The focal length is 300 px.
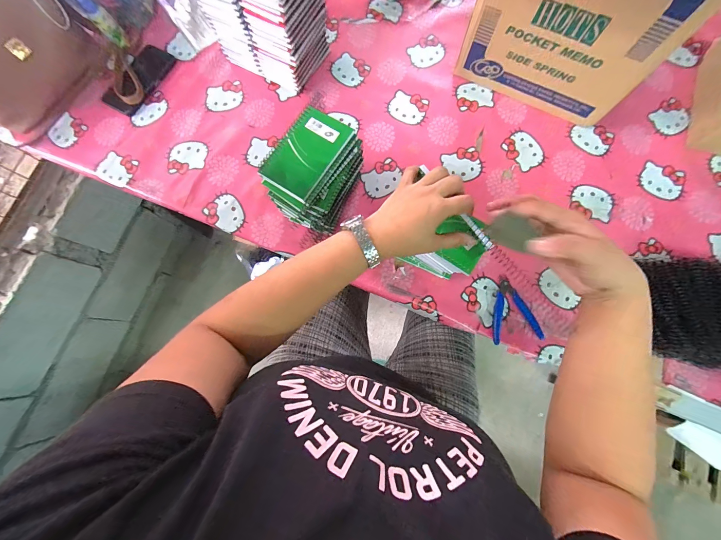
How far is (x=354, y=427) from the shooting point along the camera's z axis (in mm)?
252

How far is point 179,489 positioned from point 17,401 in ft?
3.578

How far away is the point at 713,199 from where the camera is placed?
576mm

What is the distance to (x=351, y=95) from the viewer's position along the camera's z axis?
64.2 cm

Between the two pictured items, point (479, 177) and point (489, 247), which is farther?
point (479, 177)

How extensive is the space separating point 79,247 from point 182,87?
0.576 meters

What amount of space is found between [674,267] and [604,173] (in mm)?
207

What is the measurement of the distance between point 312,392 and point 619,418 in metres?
0.306

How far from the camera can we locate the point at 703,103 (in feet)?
1.943

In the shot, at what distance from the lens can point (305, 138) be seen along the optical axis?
44.8 centimetres

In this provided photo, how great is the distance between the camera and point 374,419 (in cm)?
26.6

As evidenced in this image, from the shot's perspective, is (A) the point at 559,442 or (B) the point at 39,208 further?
(B) the point at 39,208

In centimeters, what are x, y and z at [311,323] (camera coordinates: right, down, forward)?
(-9.0, 9.9, 55.7)

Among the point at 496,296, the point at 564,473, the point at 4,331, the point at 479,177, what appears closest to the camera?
the point at 564,473

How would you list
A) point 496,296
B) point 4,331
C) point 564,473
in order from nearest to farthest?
point 564,473, point 496,296, point 4,331

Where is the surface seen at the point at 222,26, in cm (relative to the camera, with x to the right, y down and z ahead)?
(-26.6, -47.0, 58.7)

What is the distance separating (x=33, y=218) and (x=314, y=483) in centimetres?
103.1

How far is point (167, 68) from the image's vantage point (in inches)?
25.95

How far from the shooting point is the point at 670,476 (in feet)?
3.356

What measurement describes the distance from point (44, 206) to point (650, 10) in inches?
51.15

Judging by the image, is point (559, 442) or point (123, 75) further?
point (123, 75)

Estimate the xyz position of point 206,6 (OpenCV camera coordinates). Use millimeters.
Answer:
(-279, -480, 553)

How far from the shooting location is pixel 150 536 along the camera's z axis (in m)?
0.147
